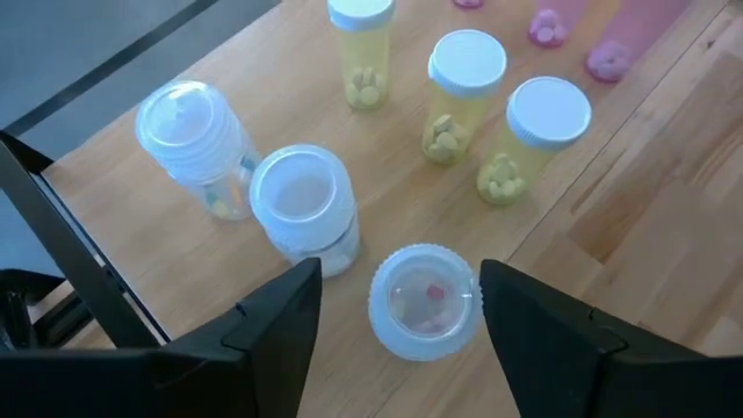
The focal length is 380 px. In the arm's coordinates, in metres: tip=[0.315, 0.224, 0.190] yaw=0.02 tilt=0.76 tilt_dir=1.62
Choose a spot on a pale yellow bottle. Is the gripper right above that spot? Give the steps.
Pale yellow bottle: at (548, 109)
Going straight down, the gripper lands at: (408, 281)
Error right in the picture: about 0.049 m
Error up in the picture: about 0.056 m
Picture right, in the arm's axes = (cos(yaw), sin(yaw)) = (cos(0.02), sin(0.02)) = (1.000, 0.020)
Picture up, in the arm's axes = (-sin(yaw), cos(yaw)) = (-0.020, 1.000)
Move = error right * picture right + error up * picture up = 0.049 * (1.000, 0.020) + 0.056 * (-0.020, 1.000) = (0.048, 0.057) m
New position = tip + move = (0.315, 0.224) + (0.048, 0.057) = (0.363, 0.281) m
Length of the move = sqrt(0.048^2 + 0.057^2) = 0.075 m
Lined up (within 0.02 m)? 0.075 >= 0.02, so no
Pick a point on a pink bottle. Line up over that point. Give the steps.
Pink bottle: at (558, 17)
Going straight down, the gripper lands at: (408, 281)
Error right in the picture: about 0.085 m
Error up in the picture: about 0.143 m
Picture right, in the arm's axes = (cos(yaw), sin(yaw)) = (cos(0.02), sin(0.02)) = (1.000, 0.020)
Picture up, in the arm's axes = (-sin(yaw), cos(yaw)) = (-0.020, 1.000)
Move = error right * picture right + error up * picture up = 0.085 * (1.000, 0.020) + 0.143 * (-0.020, 1.000) = (0.082, 0.145) m
New position = tip + move = (0.315, 0.224) + (0.082, 0.145) = (0.397, 0.369) m
Length of the move = sqrt(0.082^2 + 0.145^2) = 0.167 m
Already lined up (within 0.02 m)? 0.167 >= 0.02, so no
